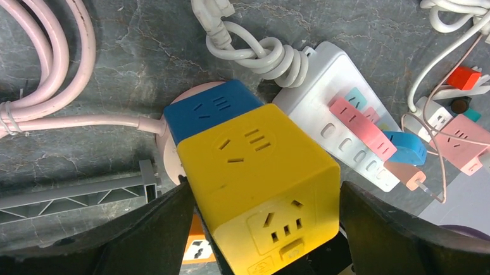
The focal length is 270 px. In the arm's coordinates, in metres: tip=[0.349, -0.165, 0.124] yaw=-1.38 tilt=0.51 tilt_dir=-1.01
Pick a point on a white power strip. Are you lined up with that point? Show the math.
White power strip: pixel (335, 80)
Spot straight below the gripper: (201, 96)
Error right in the picture ≈ 0.111 m
Error up in the picture ≈ 0.002 m
Picture right, in the arm's axes = (cos(yaw), sin(yaw)) = (cos(-1.38), sin(-1.38)) = (0.190, -0.982)
Picture up, in the arm's axes = (-sin(yaw), cos(yaw)) = (0.982, 0.190)
Move = error right * picture right + error up * picture up = 0.111 * (0.190, -0.982) + 0.002 * (0.982, 0.190) = (0.023, -0.109) m
New position = tip + move = (0.349, -0.165) + (0.023, -0.109) = (0.372, -0.274) m
Length of the move = sqrt(0.023^2 + (-0.109)^2) = 0.111 m
Lined up (within 0.02 m)? 0.111 >= 0.02, so no
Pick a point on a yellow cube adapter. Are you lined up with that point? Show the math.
Yellow cube adapter: pixel (264, 174)
Spot straight below the gripper: (201, 96)
Error right in the picture ≈ -0.009 m (measured parallel to the ground, though from here the point appears right of the landing spot)
Error up in the picture ≈ 0.029 m (measured parallel to the ground, though from here the point appears below the landing spot)
Picture right, in the arm's axes = (cos(yaw), sin(yaw)) = (cos(-1.38), sin(-1.38)) = (0.190, -0.982)
Picture up, in the arm's axes = (-sin(yaw), cos(yaw)) = (0.982, 0.190)
Move = error right * picture right + error up * picture up = -0.009 * (0.190, -0.982) + 0.029 * (0.982, 0.190) = (0.027, 0.014) m
New position = tip + move = (0.349, -0.165) + (0.027, 0.014) = (0.376, -0.151) m
Length of the move = sqrt(0.027^2 + 0.014^2) = 0.030 m
Lined up (within 0.02 m)? 0.030 >= 0.02, so no
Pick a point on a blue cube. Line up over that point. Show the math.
Blue cube: pixel (223, 102)
Spot straight below the gripper: (201, 96)
Error right in the picture ≈ 0.002 m
Error up in the picture ≈ 0.019 m (measured parallel to the ground, though from here the point appears below the landing spot)
Picture right, in the arm's axes = (cos(yaw), sin(yaw)) = (cos(-1.38), sin(-1.38)) = (0.190, -0.982)
Picture up, in the arm's axes = (-sin(yaw), cos(yaw)) = (0.982, 0.190)
Move = error right * picture right + error up * picture up = 0.002 * (0.190, -0.982) + 0.019 * (0.982, 0.190) = (0.019, 0.002) m
New position = tip + move = (0.349, -0.165) + (0.019, 0.002) = (0.368, -0.163) m
Length of the move = sqrt(0.019^2 + 0.002^2) = 0.019 m
Already lined up (within 0.02 m)? 0.019 < 0.02, so yes
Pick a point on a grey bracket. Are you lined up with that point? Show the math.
Grey bracket: pixel (46, 202)
Spot straight below the gripper: (201, 96)
Error right in the picture ≈ -0.132 m
Error up in the picture ≈ -0.048 m
Picture right, in the arm's axes = (cos(yaw), sin(yaw)) = (cos(-1.38), sin(-1.38)) = (0.190, -0.982)
Picture up, in the arm's axes = (-sin(yaw), cos(yaw)) = (0.982, 0.190)
Move = error right * picture right + error up * picture up = -0.132 * (0.190, -0.982) + (-0.048) * (0.982, 0.190) = (-0.072, 0.121) m
New position = tip + move = (0.349, -0.165) + (-0.072, 0.121) = (0.277, -0.044) m
Length of the move = sqrt((-0.072)^2 + 0.121^2) = 0.141 m
Lined up (within 0.02 m)? 0.141 >= 0.02, so no
